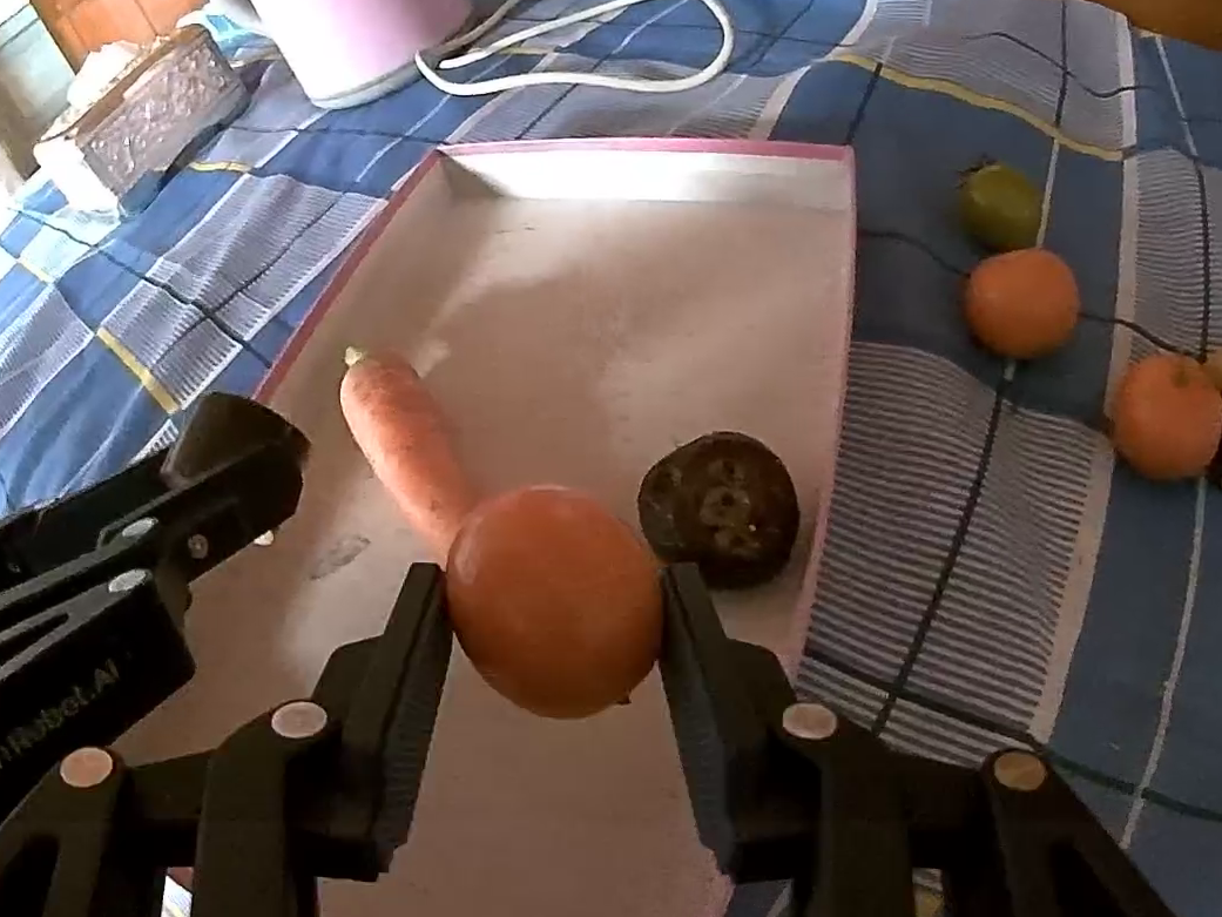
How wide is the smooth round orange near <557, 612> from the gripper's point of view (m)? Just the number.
0.03
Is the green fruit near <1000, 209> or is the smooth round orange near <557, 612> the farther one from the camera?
green fruit
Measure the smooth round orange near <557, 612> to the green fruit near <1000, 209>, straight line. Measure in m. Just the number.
0.23
